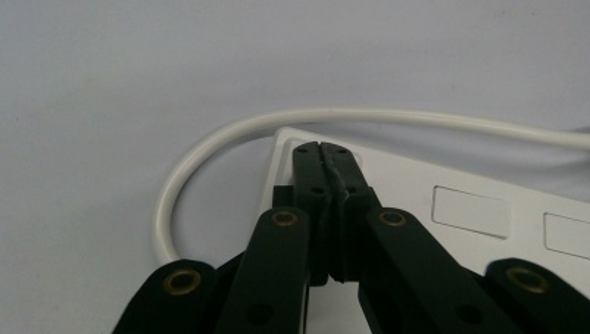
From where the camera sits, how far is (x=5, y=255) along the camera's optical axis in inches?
4.76

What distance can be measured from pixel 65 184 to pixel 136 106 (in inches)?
1.69

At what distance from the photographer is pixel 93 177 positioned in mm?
132

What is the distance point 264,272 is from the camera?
0.058 meters

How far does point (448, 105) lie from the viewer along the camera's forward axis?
0.525 ft

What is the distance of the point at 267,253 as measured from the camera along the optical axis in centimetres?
6.3

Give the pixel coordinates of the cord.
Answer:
(206,149)

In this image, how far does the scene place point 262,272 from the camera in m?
0.058

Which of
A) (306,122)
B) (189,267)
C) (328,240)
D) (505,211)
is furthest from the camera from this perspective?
(306,122)

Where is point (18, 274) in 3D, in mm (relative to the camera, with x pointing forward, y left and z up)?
(120, 104, -40)

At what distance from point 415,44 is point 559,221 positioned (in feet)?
0.344

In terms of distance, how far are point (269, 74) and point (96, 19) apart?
0.087 meters

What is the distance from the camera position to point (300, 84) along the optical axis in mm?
154

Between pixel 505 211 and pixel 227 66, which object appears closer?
pixel 505 211

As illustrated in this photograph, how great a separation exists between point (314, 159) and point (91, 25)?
0.134 meters

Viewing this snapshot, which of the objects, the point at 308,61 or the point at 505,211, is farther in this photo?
the point at 308,61

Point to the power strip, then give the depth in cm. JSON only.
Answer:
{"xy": [456, 205], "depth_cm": 11.8}

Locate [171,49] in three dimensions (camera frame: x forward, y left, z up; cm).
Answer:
(15.2, 5.9, 5.6)

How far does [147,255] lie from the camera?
0.126 metres
